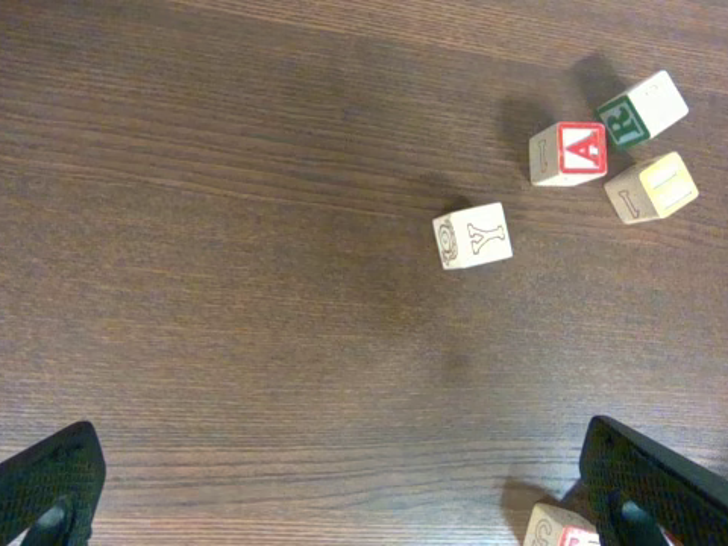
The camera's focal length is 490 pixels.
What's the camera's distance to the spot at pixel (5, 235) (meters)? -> Depth: 0.249 meters.
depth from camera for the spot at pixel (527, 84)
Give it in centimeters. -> About 30.9 centimeters.
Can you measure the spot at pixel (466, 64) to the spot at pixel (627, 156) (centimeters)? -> ~12.0 centimeters
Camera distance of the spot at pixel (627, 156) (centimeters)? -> Close to 32.1 centimeters.
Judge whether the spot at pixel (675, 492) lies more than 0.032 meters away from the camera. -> yes
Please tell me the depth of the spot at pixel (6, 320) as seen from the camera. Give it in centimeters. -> The camera is 24.7 centimeters from the spot at pixel (6, 320).
